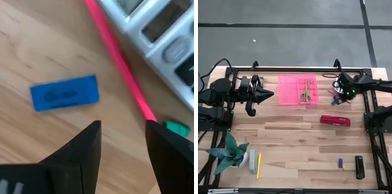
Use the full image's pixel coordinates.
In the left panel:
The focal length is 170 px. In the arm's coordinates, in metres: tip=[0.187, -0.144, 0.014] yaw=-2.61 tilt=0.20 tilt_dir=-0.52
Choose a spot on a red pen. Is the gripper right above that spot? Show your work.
Red pen: pixel (119, 59)
Going straight down, the gripper lands at: (125, 113)
Offset right in the picture ≈ -0.007 m
Offset up in the picture ≈ 0.041 m
Picture right, in the arm's axes = (cos(yaw), sin(yaw)) = (cos(-2.61), sin(-2.61)) = (-0.862, -0.507)
Picture up, in the arm's axes = (-sin(yaw), cos(yaw)) = (0.507, -0.862)
Move = offset right × picture right + offset up × picture up = -0.007 × (-0.862, -0.507) + 0.041 × (0.507, -0.862) = (0.027, -0.032) m
Target = tip + move = (0.187, -0.144) + (0.027, -0.032) = (0.214, -0.176) m
Length of the move = √(0.027² + (-0.032)²) = 0.042 m
Lined up (within 0.02 m)? 0.042 ≥ 0.02, so no
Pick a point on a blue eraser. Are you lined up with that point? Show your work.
Blue eraser: pixel (65, 93)
Going straight down, the gripper lands at: (125, 113)
Offset right in the picture ≈ -0.048 m
Offset up in the picture ≈ 0.015 m
Picture right, in the arm's axes = (cos(yaw), sin(yaw)) = (cos(-2.61), sin(-2.61)) = (-0.862, -0.507)
Picture up, in the arm's axes = (-sin(yaw), cos(yaw)) = (0.507, -0.862)
Move = offset right × picture right + offset up × picture up = -0.048 × (-0.862, -0.507) + 0.015 × (0.507, -0.862) = (0.049, 0.011) m
Target = tip + move = (0.187, -0.144) + (0.049, 0.011) = (0.236, -0.133) m
Length of the move = √(0.049² + 0.011²) = 0.050 m
Lined up (within 0.02 m)? 0.050 ≥ 0.02, so no
